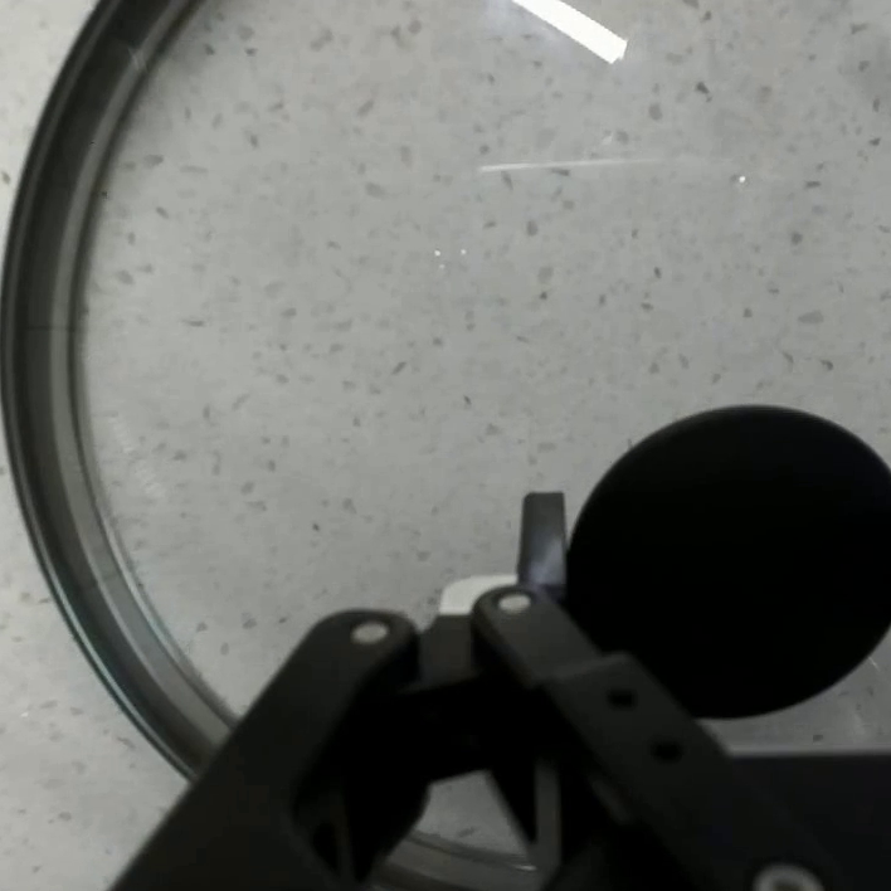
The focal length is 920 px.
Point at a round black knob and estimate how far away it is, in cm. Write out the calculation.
Pixel: (740, 618)
Edge pixels: (617, 461), (875, 647)
Apparent size = √((875 − 617)² + (647 − 461)²) = 318 px
True size ≈ 5.4 cm
Distance = focal length × true size / apparent size = 920 × 5.4 / 318 = 15.6 cm
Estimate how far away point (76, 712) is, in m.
0.230
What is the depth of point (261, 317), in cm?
19.8
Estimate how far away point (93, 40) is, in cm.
17.2
